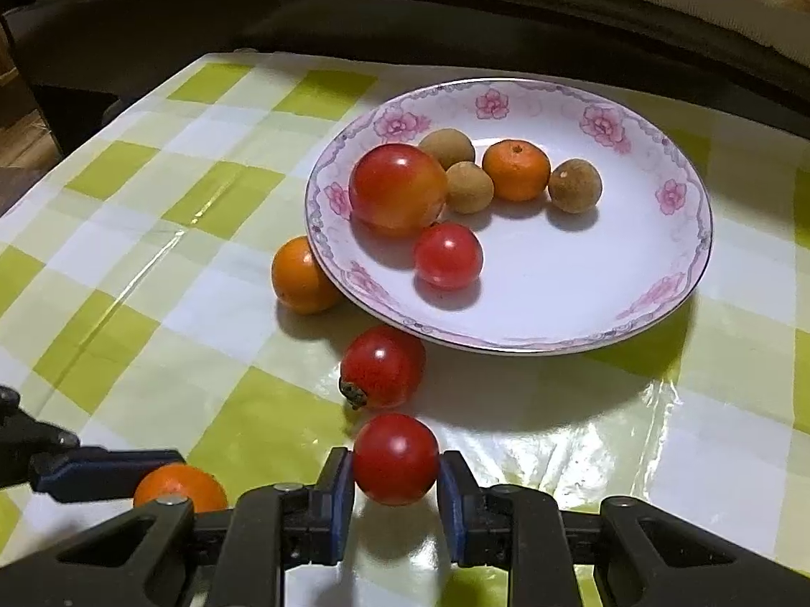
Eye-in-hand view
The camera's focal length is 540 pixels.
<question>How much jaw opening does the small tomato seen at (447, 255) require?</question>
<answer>0.029 m</answer>
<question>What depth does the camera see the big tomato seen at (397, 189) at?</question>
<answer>0.218 m</answer>
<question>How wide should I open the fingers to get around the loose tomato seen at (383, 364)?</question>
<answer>0.029 m</answer>
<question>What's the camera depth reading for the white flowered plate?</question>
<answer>0.216 m</answer>
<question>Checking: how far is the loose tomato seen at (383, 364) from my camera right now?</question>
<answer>0.189 m</answer>
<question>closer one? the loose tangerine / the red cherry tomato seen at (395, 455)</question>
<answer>the red cherry tomato</answer>
